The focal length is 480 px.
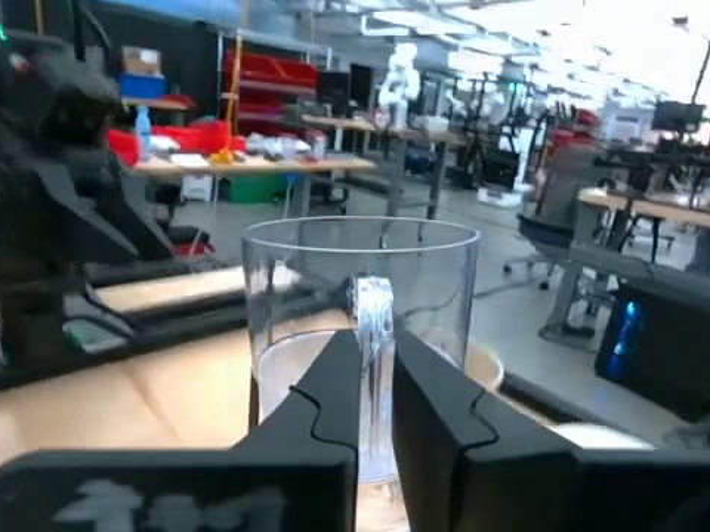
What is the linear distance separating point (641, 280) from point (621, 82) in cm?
337.1

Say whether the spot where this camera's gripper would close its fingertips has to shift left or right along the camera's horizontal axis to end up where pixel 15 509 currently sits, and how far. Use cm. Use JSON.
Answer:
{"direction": "left", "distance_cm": 2.9}

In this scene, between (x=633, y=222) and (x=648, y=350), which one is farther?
(x=633, y=222)

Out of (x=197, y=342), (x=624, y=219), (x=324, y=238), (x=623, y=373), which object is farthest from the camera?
(x=624, y=219)

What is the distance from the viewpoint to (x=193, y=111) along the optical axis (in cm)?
442.1

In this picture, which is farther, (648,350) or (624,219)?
(624,219)

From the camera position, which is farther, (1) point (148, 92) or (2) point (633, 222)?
(1) point (148, 92)

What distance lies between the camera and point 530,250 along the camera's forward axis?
14.144 ft

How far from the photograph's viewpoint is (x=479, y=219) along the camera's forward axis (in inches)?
200.69

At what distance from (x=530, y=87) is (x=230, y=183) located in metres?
3.435

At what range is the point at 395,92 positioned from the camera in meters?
3.578

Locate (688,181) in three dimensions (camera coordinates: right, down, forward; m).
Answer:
(1.680, -0.430, 2.509)

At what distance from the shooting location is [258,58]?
4866 mm

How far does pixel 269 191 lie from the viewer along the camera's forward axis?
4711 mm

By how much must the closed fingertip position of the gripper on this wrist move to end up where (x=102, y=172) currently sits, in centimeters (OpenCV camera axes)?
(-16.9, -8.1, 19.3)

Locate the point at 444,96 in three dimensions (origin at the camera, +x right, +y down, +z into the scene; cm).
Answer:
(103.4, -198.1, 566.2)

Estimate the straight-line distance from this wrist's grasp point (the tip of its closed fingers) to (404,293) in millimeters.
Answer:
20

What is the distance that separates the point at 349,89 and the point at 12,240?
445.1 cm

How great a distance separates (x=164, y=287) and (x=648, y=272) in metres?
2.345

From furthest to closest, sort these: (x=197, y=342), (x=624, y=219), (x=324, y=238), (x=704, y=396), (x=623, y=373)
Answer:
(x=624, y=219) → (x=623, y=373) → (x=704, y=396) → (x=197, y=342) → (x=324, y=238)

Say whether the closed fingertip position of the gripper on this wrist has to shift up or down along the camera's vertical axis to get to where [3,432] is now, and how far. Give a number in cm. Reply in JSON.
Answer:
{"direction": "down", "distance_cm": 10.8}

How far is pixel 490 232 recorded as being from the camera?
4681 millimetres

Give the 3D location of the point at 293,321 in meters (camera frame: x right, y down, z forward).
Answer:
(-0.017, 0.015, 0.130)

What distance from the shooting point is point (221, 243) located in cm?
354.8

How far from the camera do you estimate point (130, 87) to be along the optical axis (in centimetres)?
402.7

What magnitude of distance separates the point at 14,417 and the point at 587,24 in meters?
5.773

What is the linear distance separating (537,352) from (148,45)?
4.099m
